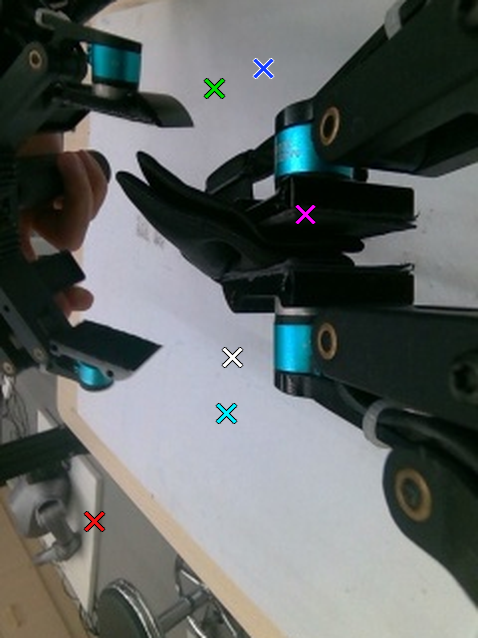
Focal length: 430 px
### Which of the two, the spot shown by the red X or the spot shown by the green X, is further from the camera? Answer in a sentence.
Measured from the camera, the farther of the spot shown by the red X and the spot shown by the green X is the spot shown by the red X.

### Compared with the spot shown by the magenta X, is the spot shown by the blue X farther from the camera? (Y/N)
Y.

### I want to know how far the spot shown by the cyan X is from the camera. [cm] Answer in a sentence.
The depth of the spot shown by the cyan X is 38.9 centimeters.

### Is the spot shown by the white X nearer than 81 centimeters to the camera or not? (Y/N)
Y.

